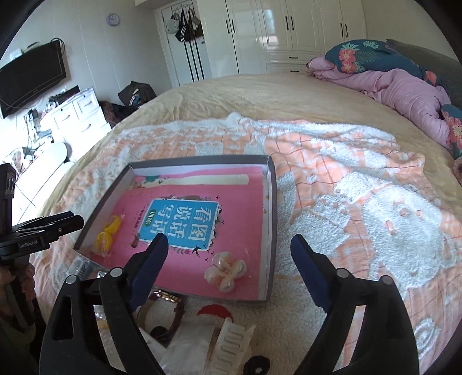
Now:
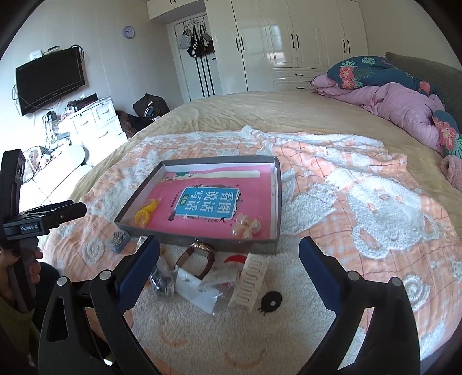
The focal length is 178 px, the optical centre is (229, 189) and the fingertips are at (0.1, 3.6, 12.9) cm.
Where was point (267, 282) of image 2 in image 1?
[253, 345]
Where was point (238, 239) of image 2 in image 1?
[214, 293]
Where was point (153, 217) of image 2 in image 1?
[115, 241]
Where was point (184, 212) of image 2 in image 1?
[149, 237]
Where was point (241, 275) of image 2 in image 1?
[214, 351]
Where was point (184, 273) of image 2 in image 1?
[145, 335]
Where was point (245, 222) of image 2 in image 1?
[225, 267]
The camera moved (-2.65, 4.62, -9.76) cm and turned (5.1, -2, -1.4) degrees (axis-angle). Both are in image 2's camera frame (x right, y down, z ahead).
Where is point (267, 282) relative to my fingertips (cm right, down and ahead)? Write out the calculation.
In image 1: (253, 345)
Lens distortion: too large to triangulate
Estimated depth ≈ 20.8 cm
Right of the camera ≈ 5.1 cm
Down from the camera ≈ 12.3 cm
Offset = (right, down, depth) - fingertips = (5.1, 12.3, 20.8) - (0.1, 3.6, 12.9) = (5.0, 8.7, 7.9) cm
Would closing now pinch that exact spot? no
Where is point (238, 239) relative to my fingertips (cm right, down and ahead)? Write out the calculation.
In image 1: (214, 293)
Lens distortion: too large to triangulate
Estimated depth ≈ 23.3 cm
Right of the camera ≈ 1.2 cm
Down from the camera ≈ 6.8 cm
Offset = (right, down, depth) - fingertips = (1.2, 6.8, 23.3) - (0.1, 3.6, 12.9) = (1.1, 3.2, 10.4) cm
Would closing now pinch that exact spot? no
